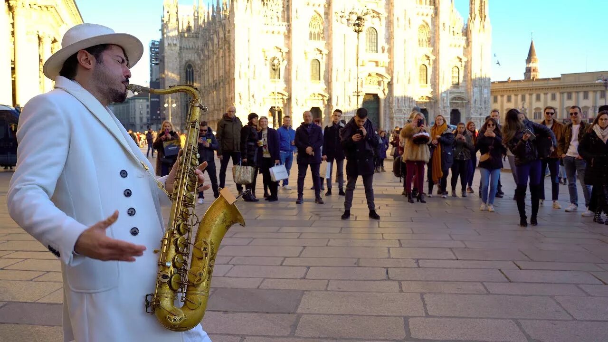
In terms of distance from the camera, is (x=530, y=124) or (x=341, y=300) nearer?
(x=341, y=300)

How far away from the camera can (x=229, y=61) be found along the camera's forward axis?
45.8 metres

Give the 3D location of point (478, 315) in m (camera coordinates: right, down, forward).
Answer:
(1.15, 0.95, 3.55)

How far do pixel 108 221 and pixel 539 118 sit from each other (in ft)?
249

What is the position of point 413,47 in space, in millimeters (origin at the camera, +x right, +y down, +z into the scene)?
(9114, -10305, 45062)

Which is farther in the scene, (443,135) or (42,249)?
(443,135)

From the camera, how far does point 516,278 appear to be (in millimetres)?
4488

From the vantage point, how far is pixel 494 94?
74.8 metres

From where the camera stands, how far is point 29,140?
1.67m

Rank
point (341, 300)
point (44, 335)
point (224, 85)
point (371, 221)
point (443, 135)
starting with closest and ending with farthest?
point (44, 335), point (341, 300), point (371, 221), point (443, 135), point (224, 85)

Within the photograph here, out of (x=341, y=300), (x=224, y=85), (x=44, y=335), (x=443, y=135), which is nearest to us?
(x=44, y=335)

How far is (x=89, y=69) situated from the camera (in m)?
1.95

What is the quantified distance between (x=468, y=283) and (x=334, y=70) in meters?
39.9

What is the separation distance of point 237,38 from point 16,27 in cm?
2249

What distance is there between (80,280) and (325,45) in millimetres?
43138

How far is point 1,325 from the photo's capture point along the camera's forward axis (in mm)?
3381

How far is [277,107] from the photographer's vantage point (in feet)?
142

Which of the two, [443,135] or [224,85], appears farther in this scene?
[224,85]

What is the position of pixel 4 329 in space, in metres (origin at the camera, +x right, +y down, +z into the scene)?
(-1.84, 0.97, 3.31)

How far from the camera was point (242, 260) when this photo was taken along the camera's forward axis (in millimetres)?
5203

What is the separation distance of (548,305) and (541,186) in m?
5.63

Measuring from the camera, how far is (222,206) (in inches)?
89.1

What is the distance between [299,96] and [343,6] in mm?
8010
